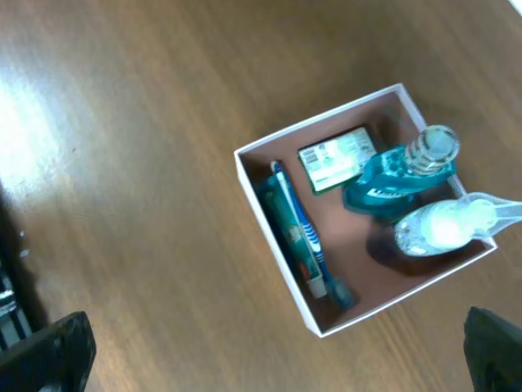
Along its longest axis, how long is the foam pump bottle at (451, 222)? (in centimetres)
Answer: 10.3 centimetres.
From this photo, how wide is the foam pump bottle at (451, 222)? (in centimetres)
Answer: 3.5 centimetres.
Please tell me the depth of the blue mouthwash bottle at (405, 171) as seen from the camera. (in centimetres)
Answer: 31.3 centimetres.
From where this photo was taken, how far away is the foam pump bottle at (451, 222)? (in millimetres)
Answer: 307 millimetres.
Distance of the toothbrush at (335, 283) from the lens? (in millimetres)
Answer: 416 millimetres.
